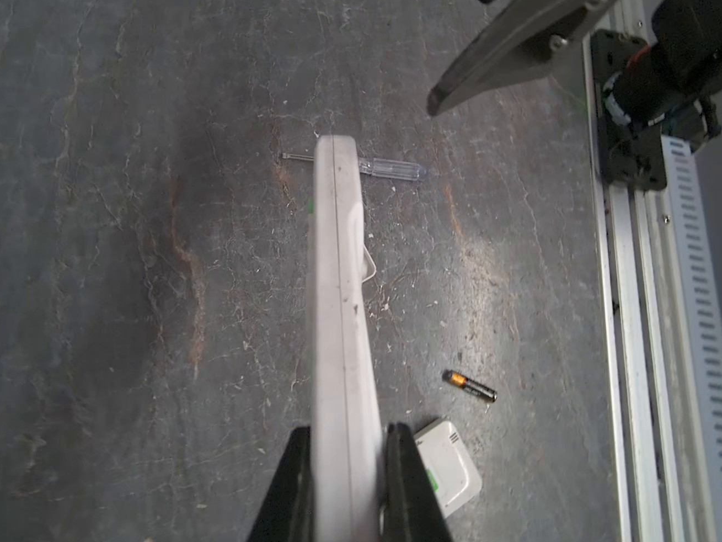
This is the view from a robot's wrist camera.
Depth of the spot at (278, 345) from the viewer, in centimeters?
32.0
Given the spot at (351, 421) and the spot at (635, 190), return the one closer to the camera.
spot at (351, 421)
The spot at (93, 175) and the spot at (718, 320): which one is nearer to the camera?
spot at (93, 175)
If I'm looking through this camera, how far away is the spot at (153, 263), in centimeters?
31.7
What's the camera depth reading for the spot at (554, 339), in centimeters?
36.1
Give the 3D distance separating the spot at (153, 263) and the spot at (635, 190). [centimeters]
50.1
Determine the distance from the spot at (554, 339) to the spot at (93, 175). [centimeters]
45.1
